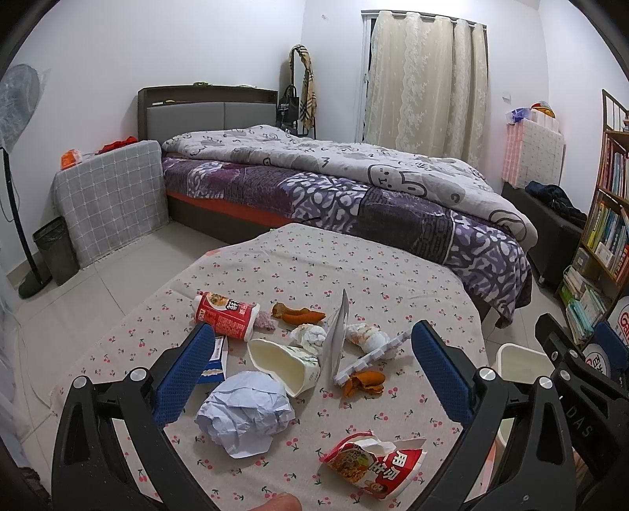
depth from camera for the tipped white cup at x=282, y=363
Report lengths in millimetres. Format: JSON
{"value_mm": 248}

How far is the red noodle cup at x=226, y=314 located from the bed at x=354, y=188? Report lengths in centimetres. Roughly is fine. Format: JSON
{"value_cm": 57}

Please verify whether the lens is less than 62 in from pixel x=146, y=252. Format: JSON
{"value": true}

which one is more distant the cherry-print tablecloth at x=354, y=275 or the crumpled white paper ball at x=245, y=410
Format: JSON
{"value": "cherry-print tablecloth"}

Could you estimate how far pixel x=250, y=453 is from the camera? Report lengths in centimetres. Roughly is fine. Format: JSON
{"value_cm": 19}

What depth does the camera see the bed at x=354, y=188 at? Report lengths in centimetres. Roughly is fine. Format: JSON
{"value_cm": 74}

